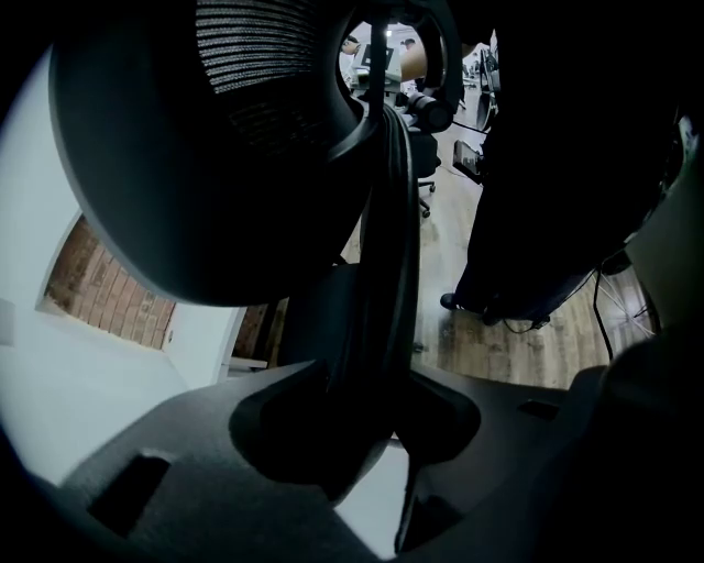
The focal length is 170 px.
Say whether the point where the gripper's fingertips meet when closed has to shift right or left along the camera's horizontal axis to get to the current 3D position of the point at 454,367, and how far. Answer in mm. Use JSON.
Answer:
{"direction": "right", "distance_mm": 558}

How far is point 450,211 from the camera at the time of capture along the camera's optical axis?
126.3 cm

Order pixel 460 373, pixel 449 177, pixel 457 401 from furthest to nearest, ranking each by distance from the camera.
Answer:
pixel 449 177 > pixel 460 373 > pixel 457 401

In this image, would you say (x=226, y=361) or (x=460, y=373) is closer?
(x=226, y=361)

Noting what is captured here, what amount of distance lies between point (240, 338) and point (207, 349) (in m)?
0.73

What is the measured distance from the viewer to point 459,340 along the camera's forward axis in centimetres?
83.7

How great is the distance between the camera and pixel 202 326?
0.47 meters

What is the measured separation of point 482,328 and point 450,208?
1030 mm

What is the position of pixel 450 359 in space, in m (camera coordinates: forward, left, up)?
(0.808, -0.547, -0.455)

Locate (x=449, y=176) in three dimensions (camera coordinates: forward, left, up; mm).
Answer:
(1472, -1028, 1107)

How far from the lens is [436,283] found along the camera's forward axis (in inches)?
40.66

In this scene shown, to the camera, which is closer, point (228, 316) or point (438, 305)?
point (228, 316)

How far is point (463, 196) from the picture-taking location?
129.8 centimetres

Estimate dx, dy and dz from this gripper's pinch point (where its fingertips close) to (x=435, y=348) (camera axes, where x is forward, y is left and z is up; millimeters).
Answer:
(753, -462, -347)

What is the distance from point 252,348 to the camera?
1.11 meters

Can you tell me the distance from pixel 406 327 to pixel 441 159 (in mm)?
2410

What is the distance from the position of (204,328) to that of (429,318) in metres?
1.12

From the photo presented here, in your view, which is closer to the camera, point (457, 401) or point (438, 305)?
point (457, 401)

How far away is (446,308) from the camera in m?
0.94

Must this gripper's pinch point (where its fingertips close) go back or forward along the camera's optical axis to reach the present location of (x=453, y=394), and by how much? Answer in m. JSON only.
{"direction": "back", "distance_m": 0.052}

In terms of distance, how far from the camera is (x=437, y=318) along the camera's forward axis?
3.068 feet

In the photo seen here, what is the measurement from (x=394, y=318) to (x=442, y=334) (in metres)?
0.99

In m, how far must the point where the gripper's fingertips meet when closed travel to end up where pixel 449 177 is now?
2.04

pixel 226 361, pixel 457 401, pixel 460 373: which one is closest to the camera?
pixel 457 401

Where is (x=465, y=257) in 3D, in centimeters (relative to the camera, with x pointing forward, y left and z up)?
(104.2, -79.5, 15.1)

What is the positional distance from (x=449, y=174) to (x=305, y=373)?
214.1 cm

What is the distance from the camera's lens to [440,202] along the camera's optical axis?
1338 mm
